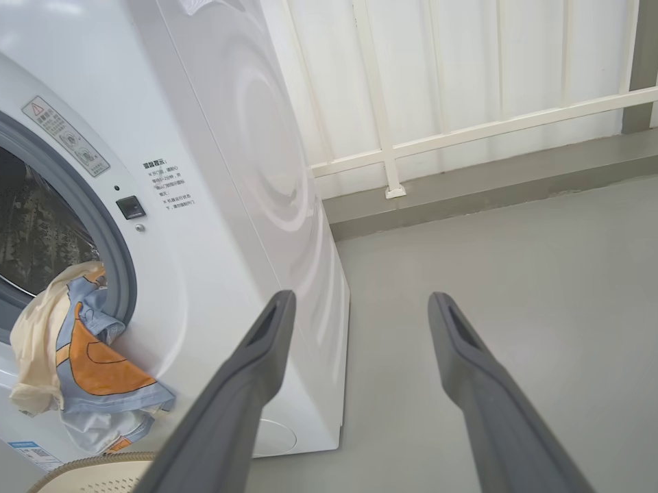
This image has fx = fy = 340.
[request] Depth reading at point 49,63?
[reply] 26 centimeters
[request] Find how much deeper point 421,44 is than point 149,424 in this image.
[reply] 45 centimeters
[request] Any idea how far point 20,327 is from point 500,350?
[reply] 72 centimeters
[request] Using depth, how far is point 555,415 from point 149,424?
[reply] 58 centimeters
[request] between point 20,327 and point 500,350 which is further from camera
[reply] point 500,350
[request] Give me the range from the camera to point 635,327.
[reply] 53 centimeters
